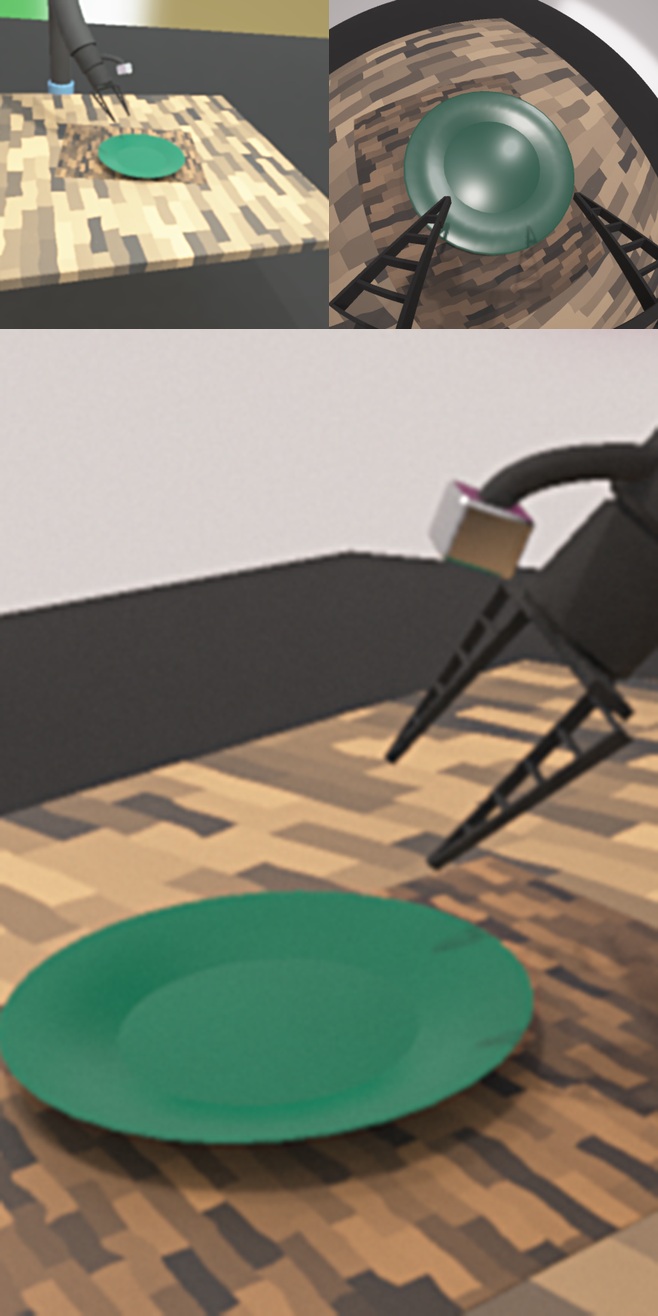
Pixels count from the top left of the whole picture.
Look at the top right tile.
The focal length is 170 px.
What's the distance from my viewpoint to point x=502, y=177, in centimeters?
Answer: 22.0
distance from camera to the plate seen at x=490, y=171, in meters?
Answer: 0.220
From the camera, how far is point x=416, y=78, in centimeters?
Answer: 26.5
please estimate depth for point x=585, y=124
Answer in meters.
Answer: 0.298
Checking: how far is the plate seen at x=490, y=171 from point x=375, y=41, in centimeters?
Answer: 224.4
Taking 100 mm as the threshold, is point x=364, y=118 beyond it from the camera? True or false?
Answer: true
